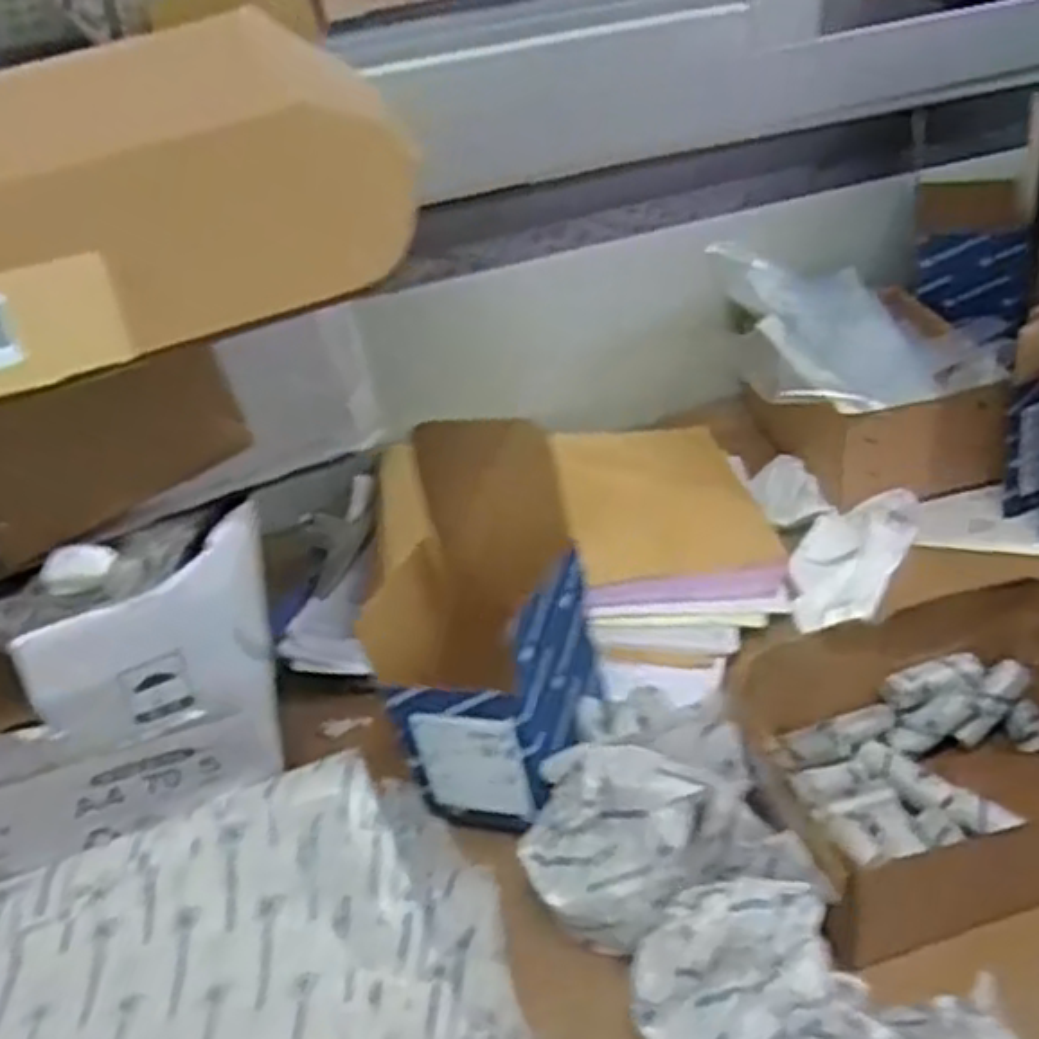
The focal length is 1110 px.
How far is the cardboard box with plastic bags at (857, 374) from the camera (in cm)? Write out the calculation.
Endpoints: (743, 374), (1007, 374)
Real span: about 21.9 cm
Span in the image = 1007 - 743 = 264 px
Distance = focal length * real span / span in the image = 1110 * 21.9 / 264 = 92.1 cm
